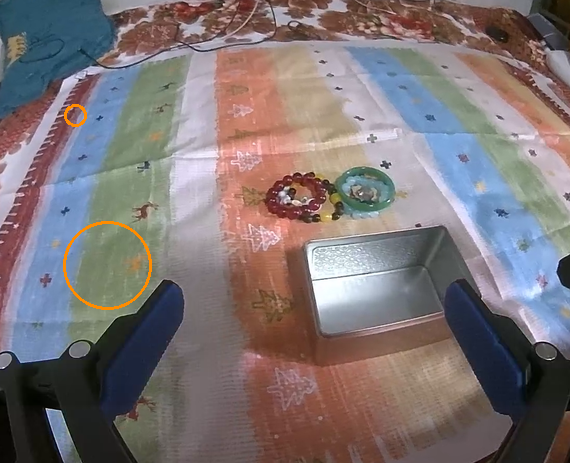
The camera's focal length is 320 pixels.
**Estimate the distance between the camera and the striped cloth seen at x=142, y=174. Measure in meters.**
0.411

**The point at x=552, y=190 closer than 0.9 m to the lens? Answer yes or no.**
Yes

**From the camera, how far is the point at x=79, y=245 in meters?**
0.342

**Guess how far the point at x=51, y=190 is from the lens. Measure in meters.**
0.397

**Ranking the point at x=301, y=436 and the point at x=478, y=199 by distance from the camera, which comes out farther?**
point at x=478, y=199

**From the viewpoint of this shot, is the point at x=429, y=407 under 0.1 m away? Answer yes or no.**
No

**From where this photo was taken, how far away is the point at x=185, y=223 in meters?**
0.364

